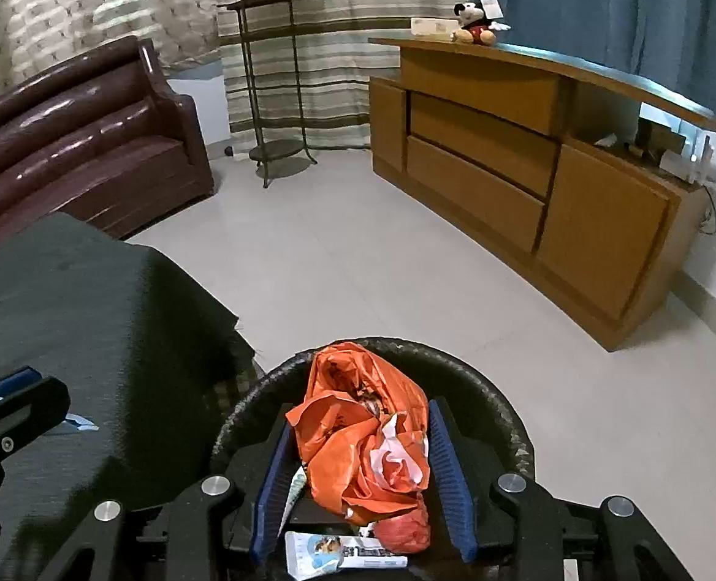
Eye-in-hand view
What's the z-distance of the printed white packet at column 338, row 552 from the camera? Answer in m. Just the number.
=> 0.24
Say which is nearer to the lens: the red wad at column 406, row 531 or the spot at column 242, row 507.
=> spot at column 242, row 507
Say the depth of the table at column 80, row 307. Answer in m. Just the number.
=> 0.23
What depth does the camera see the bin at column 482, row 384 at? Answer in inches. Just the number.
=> 11
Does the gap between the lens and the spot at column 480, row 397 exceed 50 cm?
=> no
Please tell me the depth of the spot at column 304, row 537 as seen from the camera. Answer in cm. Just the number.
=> 25
